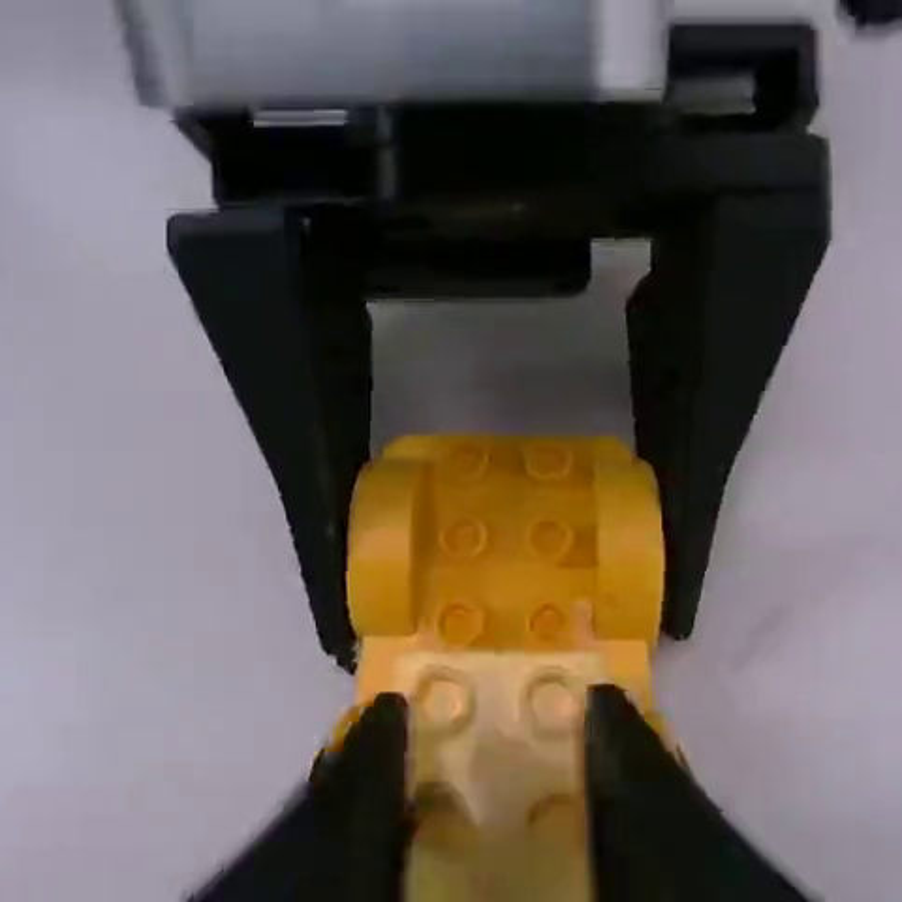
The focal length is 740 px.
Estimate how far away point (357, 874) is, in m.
0.069
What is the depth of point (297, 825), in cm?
6.1
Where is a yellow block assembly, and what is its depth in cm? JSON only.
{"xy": [508, 562], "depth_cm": 12.3}
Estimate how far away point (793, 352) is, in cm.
17.8
